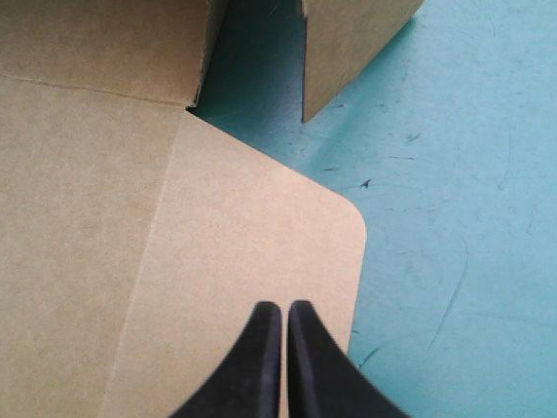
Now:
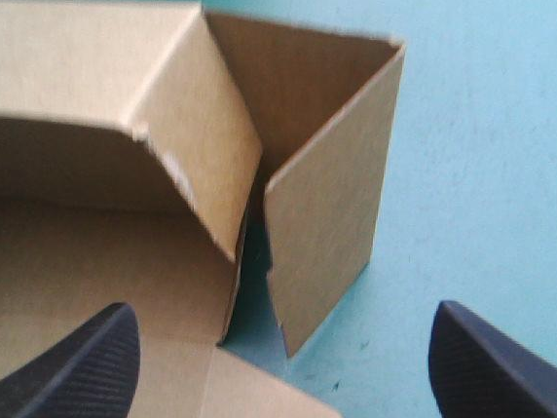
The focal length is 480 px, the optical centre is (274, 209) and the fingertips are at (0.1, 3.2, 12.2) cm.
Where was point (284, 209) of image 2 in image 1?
out of view
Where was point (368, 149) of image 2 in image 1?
out of view
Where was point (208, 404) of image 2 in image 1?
[173, 182]
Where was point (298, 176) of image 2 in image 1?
out of view
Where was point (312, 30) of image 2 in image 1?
out of view
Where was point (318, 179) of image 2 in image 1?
out of view
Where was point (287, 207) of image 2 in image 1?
out of view
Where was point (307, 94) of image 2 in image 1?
out of view
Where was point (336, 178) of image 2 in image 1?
out of view
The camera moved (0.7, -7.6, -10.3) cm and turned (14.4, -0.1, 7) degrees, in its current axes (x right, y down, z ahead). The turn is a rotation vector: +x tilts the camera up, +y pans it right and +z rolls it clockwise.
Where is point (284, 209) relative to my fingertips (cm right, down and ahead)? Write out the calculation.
Same point in image 1: out of view, so can't triangulate
Depth ≈ 20.2 cm
Right of the camera = (x − centre x) × depth / focal length = (284 − 274) × 20.2 / 480 = 0.4 cm
Down from the camera = (y − centre y) × depth / focal length = (209 − 209) × 20.2 / 480 = 0.0 cm
From the fingertips = (right, down, depth) − fingertips = (0.4, 0.0, 20.2) − (0.1, 3.2, 12.2) = (0.3, -3.2, 8.0) cm
Between the fingers? no
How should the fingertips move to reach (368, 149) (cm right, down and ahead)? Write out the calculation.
Same point in image 1: out of view, so can't triangulate
Depth ≈ 24.5 cm
Right of the camera = (x − centre x) × depth / focal length = (368 − 274) × 24.5 / 480 = 4.8 cm
Down from the camera = (y − centre y) × depth / focal length = (149 − 209) × 24.5 / 480 = -3.1 cm
From the fingertips = (right, down, depth) − fingertips = (4.8, -3.1, 24.5) − (0.1, 3.2, 12.2) = (4.7, -6.3, 12.3) cm
Between the fingers? no
